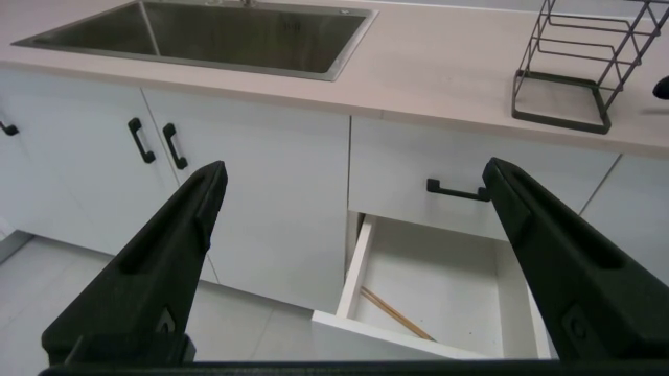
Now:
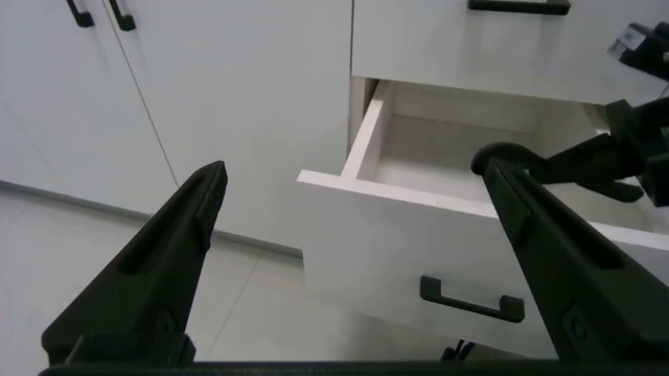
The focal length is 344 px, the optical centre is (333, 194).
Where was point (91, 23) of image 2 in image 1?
[153, 158]
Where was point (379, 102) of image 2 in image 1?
[369, 225]
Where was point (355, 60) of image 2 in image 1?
[351, 200]
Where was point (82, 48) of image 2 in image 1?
[143, 171]
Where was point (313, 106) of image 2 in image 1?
[320, 224]
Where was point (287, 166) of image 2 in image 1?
[299, 256]
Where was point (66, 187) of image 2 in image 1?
[114, 250]
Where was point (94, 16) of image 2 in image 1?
[156, 154]
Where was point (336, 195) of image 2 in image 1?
[337, 332]
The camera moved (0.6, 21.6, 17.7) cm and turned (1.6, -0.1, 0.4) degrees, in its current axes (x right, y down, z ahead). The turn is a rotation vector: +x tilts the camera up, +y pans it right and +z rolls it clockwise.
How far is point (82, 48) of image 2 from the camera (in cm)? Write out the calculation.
Same point in image 1: (143, 171)
Lens distortion: small
With the camera's turn undone = (143, 171) rotated by (-1.6, 0.1, -0.4) degrees = (144, 182)
Parallax in y = 182 - 48 = 134 px
Pixels from centre = 182 - 194 = -12 px
Depth = (focal length * move down - pixels from centre * move ahead) / parallax = (344 * 21.6 - (-12) * 17.7) / 134 = (7430.4 - (-212.4)) / 134 = 7642.8 / 134 = 57.0 cm
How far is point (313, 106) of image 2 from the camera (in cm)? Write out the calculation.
Same point in image 1: (320, 224)
Lens distortion: small
With the camera's turn undone = (320, 224) rotated by (-1.6, 0.1, -0.4) degrees = (321, 234)
Parallax in y = 234 - 106 = 128 px
Pixels from centre = 234 - 194 = 40 px
Depth = (focal length * move down - pixels from centre * move ahead) / parallax = (344 * 21.6 - 40 * 17.7) / 128 = (7430.4 - 708) / 128 = 6722.4 / 128 = 52.5 cm
